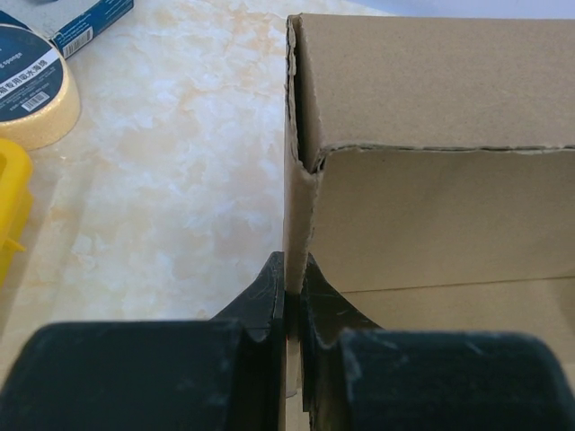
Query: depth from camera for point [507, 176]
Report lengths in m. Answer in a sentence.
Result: Seen from the camera, point [507, 176] lies at a depth of 0.142 metres.
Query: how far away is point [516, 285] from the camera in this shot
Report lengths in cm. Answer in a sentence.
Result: Point [516, 285] lies at roughly 24.3 centimetres from the camera.
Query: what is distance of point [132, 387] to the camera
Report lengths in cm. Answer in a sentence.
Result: The estimated depth of point [132, 387] from the camera is 3.1 centimetres.
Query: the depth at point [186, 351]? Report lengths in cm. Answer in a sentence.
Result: From where the picture was taken, point [186, 351] is about 3.3 centimetres away.
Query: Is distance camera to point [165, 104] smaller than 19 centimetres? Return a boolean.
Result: false
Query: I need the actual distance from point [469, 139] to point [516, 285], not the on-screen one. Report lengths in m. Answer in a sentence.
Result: The estimated distance from point [516, 285] to point [469, 139] is 0.217 metres.
